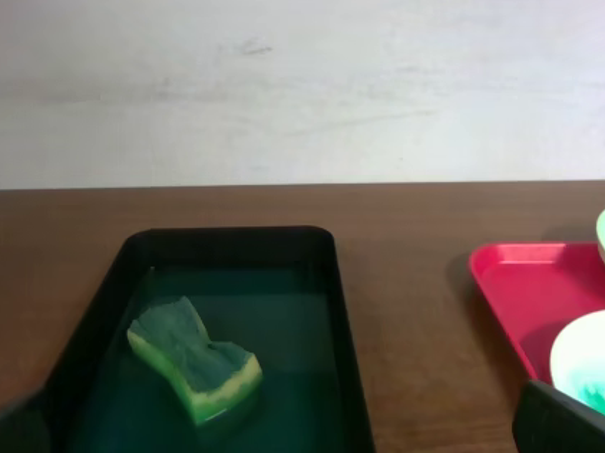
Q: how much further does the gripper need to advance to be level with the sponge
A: around 16.5 centimetres
